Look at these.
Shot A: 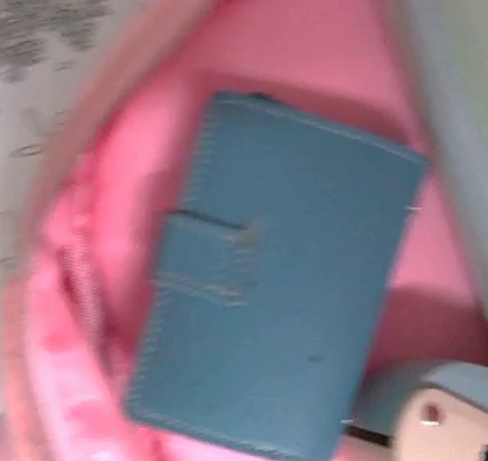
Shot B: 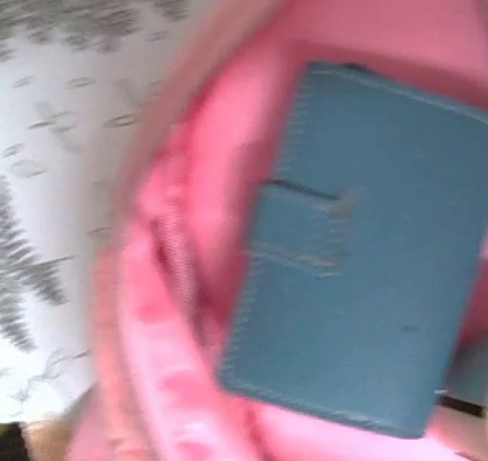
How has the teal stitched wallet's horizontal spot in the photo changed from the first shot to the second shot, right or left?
right
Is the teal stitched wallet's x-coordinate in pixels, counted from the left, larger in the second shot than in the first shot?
yes
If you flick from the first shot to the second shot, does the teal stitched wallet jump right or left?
right
